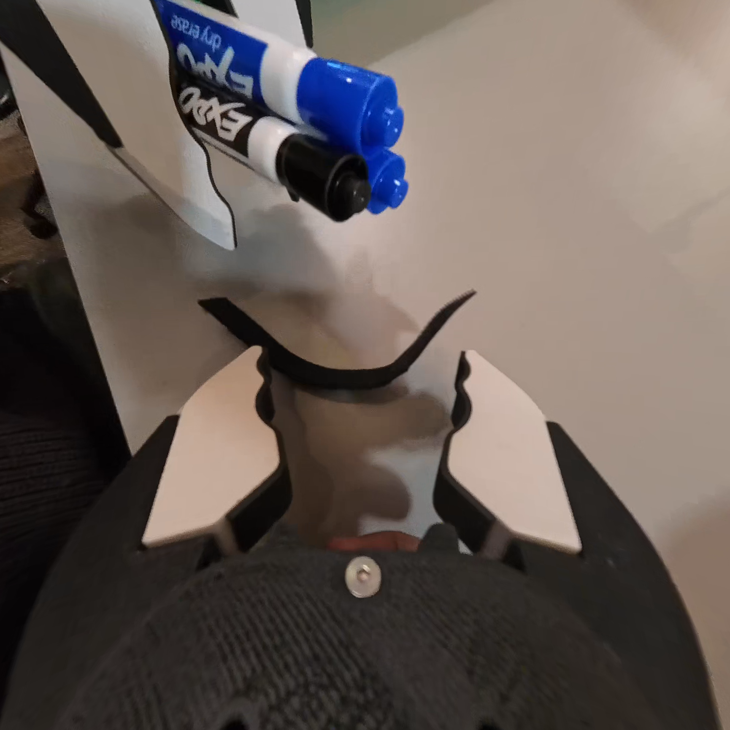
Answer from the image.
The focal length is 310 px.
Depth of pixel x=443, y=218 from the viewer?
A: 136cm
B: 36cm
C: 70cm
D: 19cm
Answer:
D
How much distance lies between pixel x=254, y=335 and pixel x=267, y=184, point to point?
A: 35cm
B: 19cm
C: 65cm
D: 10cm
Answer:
D
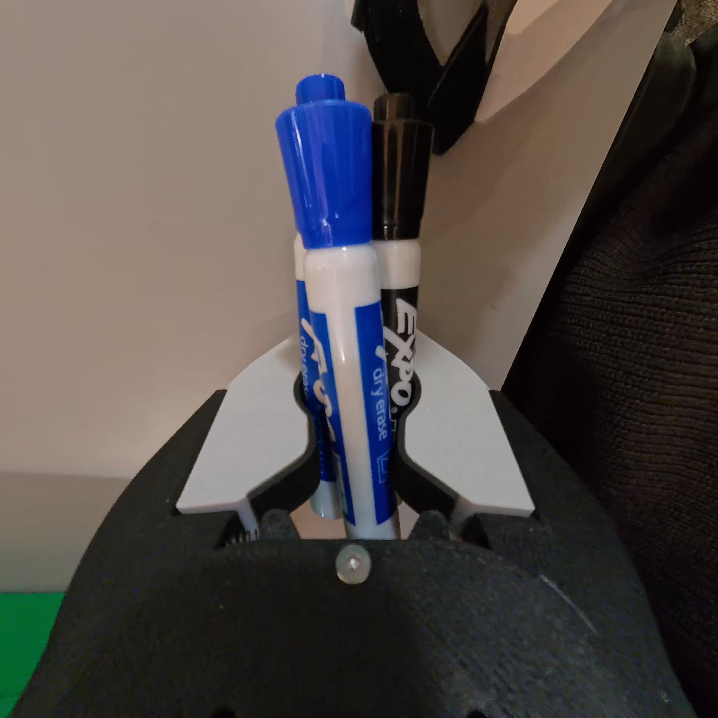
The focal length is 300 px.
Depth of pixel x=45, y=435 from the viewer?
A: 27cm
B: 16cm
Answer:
B
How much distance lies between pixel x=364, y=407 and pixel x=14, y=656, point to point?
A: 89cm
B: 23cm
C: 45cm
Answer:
B
